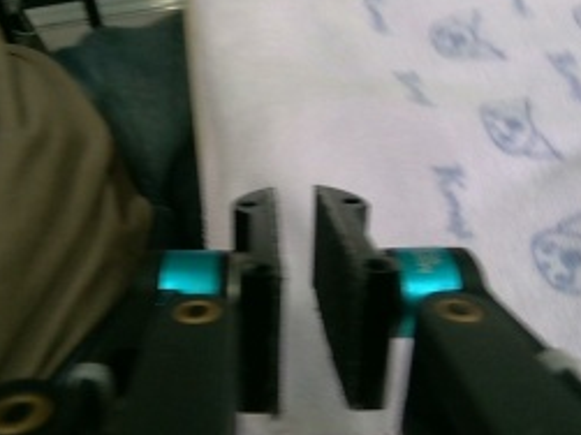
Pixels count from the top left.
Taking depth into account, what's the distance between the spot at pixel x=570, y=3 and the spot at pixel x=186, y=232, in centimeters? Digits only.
23.5
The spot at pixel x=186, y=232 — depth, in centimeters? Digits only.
32.2
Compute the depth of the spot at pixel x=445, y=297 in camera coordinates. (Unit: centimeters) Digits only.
7.4
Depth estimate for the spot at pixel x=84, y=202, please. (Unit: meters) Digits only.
0.260
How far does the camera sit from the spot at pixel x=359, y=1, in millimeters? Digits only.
241
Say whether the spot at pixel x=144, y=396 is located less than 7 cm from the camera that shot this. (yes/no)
Yes.
